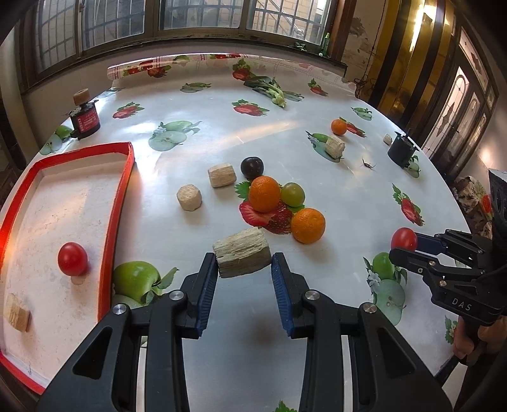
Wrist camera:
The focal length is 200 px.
If a flashlight at the small pale block at pixel (241, 254) were aimed straight at the red tomato at pixel (404, 238), which way across the photo would its beam point, right or left?
a. right b. left
a
If the aim is to nudge the small pale block at pixel (241, 254) so it ends up further from the red tomato at pixel (404, 238), should the gripper contact the small pale block at pixel (241, 254) on its left or right side from the camera's perspective?
a. left b. right
b
In normalised coordinates running from -1 at the right edge to +1 at the left edge, is the red-rimmed white tray at pixel (76, 202)'s horizontal coordinate positive or negative?
a. negative b. positive
b
